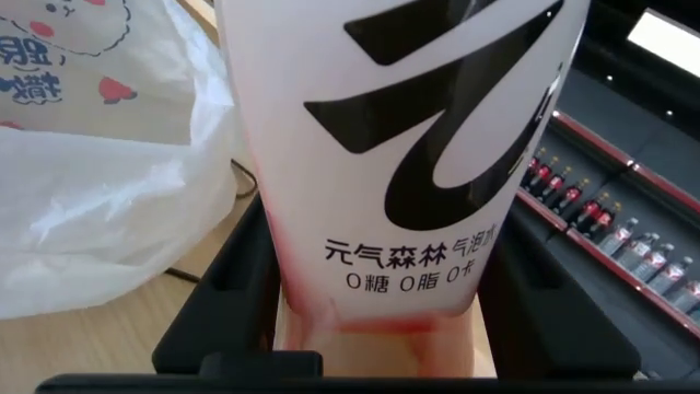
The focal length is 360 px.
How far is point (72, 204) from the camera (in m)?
0.159
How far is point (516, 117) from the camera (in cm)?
5.5
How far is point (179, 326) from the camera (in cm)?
6.9
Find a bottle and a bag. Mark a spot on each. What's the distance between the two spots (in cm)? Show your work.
Bottle: at (616, 239), depth ~ 151.7 cm
Bag: at (120, 126), depth ~ 36.4 cm
Gap across the image ~ 139.8 cm
Depth gap = 151.7 - 36.4 = 115.3 cm
Total distance = sqrt(gap across the image**2 + depth gap**2) = sqrt(139.8**2 + 115.3**2) = 181.2 cm
